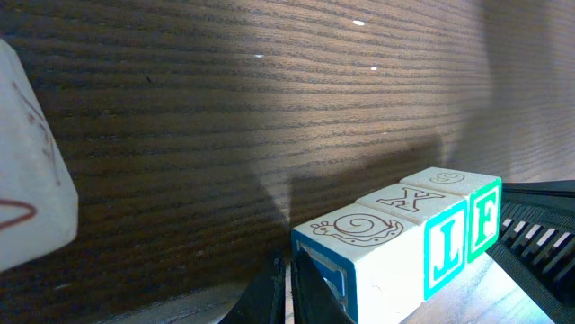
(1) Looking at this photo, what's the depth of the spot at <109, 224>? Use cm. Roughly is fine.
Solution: 7 cm
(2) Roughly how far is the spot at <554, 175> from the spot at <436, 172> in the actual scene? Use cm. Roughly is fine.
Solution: 23 cm
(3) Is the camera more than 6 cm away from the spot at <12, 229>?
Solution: no
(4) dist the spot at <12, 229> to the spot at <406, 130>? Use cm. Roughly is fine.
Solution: 13 cm
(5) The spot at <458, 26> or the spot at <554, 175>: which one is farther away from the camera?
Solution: the spot at <554, 175>
